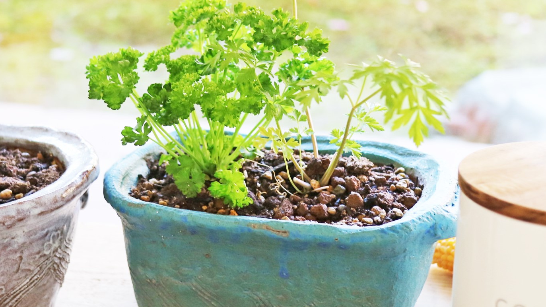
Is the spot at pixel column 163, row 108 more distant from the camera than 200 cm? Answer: No.
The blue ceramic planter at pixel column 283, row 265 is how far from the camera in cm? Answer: About 74.5 cm.
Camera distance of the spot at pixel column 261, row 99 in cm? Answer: About 75.2 cm.
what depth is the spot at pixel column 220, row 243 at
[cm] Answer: About 75.0 cm.
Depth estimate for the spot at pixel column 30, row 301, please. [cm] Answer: About 78.2 cm.
